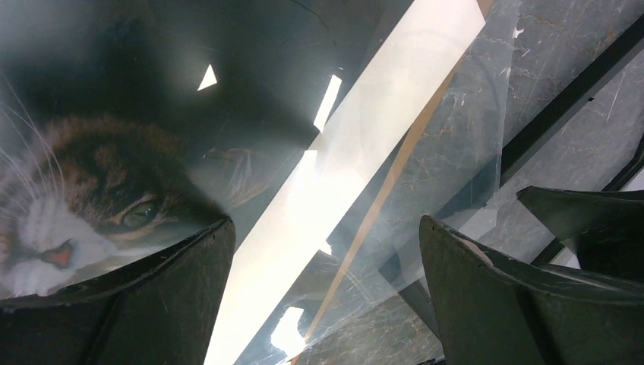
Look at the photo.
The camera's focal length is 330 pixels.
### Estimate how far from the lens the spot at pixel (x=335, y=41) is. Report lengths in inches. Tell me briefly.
The spot at pixel (x=335, y=41) is at a depth of 5.3in.

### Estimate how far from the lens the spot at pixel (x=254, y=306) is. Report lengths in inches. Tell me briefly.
The spot at pixel (x=254, y=306) is at a depth of 7.5in.

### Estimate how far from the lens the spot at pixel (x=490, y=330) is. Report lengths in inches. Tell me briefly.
The spot at pixel (x=490, y=330) is at a depth of 3.3in.

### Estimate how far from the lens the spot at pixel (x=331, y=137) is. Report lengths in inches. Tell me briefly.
The spot at pixel (x=331, y=137) is at a depth of 6.2in.

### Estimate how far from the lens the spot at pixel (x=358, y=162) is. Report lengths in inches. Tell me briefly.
The spot at pixel (x=358, y=162) is at a depth of 7.0in.

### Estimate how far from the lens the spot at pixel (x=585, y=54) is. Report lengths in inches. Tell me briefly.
The spot at pixel (x=585, y=54) is at a depth of 10.1in.

